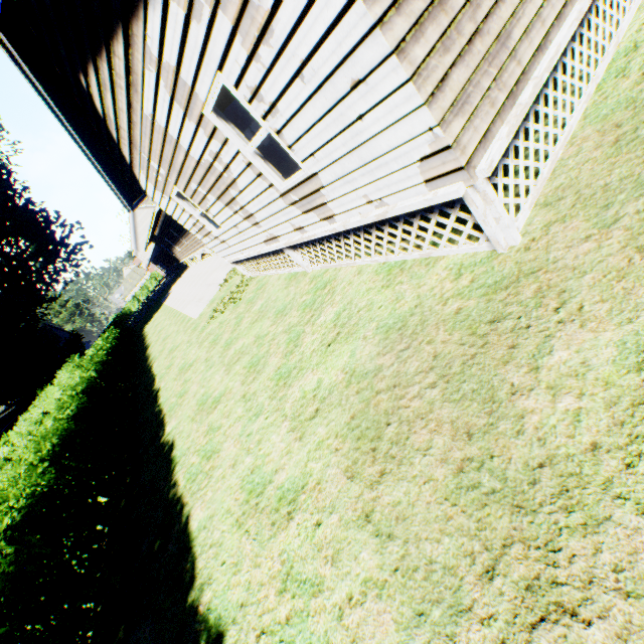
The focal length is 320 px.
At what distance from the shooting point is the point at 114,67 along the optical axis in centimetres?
513

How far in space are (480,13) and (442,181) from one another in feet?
4.99

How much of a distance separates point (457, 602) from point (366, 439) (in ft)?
5.21

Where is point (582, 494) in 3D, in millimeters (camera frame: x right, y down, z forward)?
(1682, 1116, 2082)

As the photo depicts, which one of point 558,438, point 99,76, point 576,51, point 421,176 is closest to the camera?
point 558,438

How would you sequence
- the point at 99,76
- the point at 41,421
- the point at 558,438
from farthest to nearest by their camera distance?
1. the point at 41,421
2. the point at 99,76
3. the point at 558,438

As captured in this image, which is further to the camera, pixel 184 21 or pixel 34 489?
pixel 34 489

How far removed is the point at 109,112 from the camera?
6.65m

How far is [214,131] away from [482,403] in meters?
5.33

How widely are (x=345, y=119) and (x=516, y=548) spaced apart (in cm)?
405

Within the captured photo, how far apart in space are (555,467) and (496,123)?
3.28 metres

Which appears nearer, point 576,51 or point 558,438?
point 558,438

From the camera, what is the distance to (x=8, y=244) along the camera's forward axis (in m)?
28.7

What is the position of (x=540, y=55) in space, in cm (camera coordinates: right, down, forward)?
(247, -300, 363)

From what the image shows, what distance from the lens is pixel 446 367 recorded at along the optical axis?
3.42 metres

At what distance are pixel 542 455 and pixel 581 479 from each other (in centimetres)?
26

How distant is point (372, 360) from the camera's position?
434cm

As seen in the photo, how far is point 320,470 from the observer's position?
3.83 metres

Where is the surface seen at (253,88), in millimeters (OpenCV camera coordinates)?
(-818, -2777, 3822)

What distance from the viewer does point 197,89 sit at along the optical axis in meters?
4.41

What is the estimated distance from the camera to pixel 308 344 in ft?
19.3

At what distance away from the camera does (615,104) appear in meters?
3.98

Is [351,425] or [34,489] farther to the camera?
[34,489]
